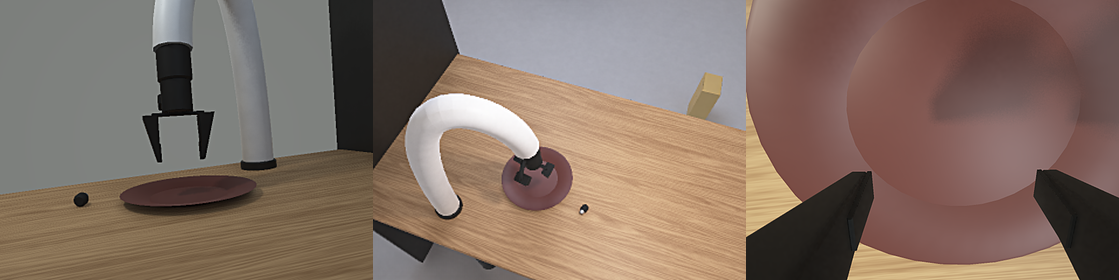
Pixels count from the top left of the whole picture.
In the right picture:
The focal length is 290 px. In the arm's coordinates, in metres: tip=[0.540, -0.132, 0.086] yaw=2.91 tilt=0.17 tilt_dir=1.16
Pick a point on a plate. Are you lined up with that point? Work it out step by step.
Plate: pixel (939, 112)
Spot straight below the gripper: (949, 118)
Offset right in the image ≈ -0.007 m
Offset up in the image ≈ 0.003 m
Image right, in the arm's axes = (cos(yaw), sin(yaw)) = (cos(2.91), sin(2.91)) = (-0.973, 0.230)
Image up, in the arm's axes = (-sin(yaw), cos(yaw)) = (-0.230, -0.973)
Move = offset right × image right + offset up × image up = -0.007 × (-0.973, 0.230) + 0.003 × (-0.230, -0.973) = (0.006, -0.005) m
New position = tip + move = (0.540, -0.132) + (0.006, -0.005) = (0.546, -0.137) m
Length of the move = √(0.006² + (-0.005)²) = 0.008 m
Lined up (within 0.02 m)? 0.008 < 0.02, so yes
